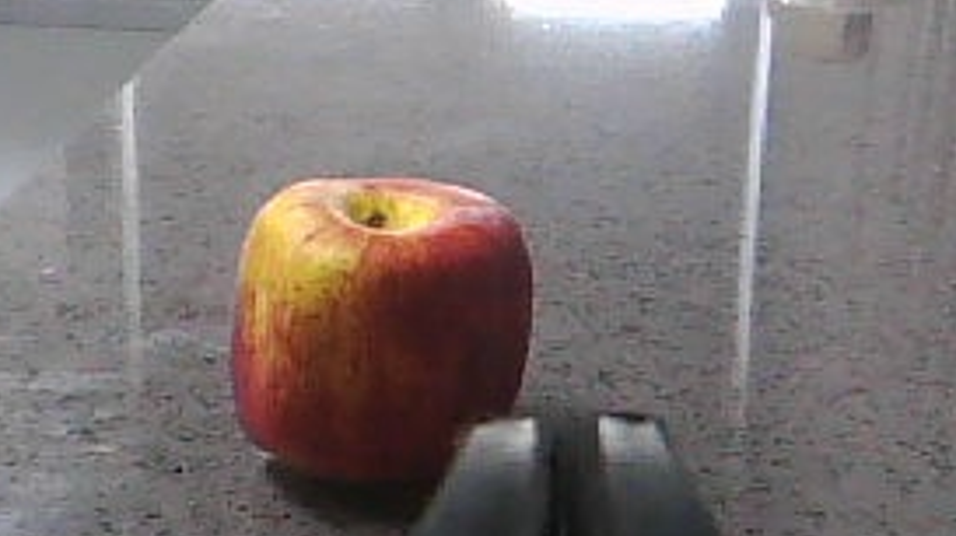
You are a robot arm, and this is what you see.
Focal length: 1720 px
Operator: 4.2 cm wide hole, the apple near <379, 338> pass or not
True or false?
Robot: False
Operator: How far into the scene is the apple near <379, 338>, counting from the camera?
Robot: About 38.2 cm
